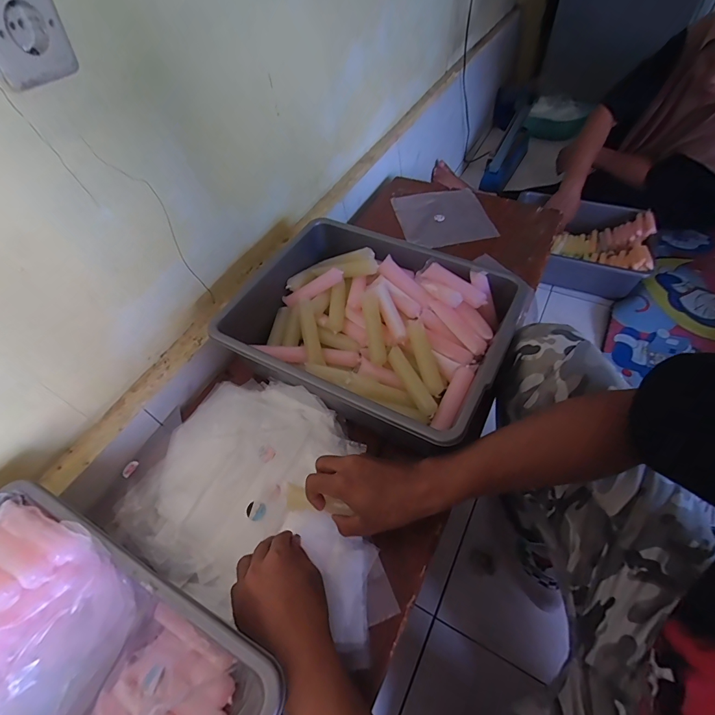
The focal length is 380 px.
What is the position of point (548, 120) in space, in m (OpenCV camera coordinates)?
(0.791, -0.982, 1.578)

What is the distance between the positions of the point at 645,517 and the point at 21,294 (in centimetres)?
74.7

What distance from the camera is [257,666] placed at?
0.32m

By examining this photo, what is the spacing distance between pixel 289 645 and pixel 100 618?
21.4cm

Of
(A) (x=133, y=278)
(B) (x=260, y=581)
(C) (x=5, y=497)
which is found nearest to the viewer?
(B) (x=260, y=581)

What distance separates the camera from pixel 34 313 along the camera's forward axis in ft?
1.46

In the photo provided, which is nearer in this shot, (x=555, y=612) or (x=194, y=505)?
(x=194, y=505)

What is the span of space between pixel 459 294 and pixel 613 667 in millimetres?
466

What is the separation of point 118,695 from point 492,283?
66.9 centimetres

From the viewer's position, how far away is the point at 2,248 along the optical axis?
1.317 ft

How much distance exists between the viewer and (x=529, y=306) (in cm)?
71.4

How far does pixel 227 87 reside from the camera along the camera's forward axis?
1.986 ft

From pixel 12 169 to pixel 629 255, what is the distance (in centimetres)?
124.9

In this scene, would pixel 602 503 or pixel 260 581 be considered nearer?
pixel 260 581

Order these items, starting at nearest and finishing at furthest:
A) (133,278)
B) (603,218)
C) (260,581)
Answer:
(260,581)
(133,278)
(603,218)

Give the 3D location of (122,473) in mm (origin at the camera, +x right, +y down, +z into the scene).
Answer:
(-340, 167, 551)

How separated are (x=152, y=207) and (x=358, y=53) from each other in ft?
2.02

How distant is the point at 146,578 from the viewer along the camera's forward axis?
36.0 centimetres

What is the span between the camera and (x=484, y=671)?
24.71 inches

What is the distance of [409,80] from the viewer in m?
1.08

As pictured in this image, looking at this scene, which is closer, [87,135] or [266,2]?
[87,135]

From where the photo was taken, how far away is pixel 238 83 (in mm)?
611

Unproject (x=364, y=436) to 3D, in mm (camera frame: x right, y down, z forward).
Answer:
(11, 118, 564)
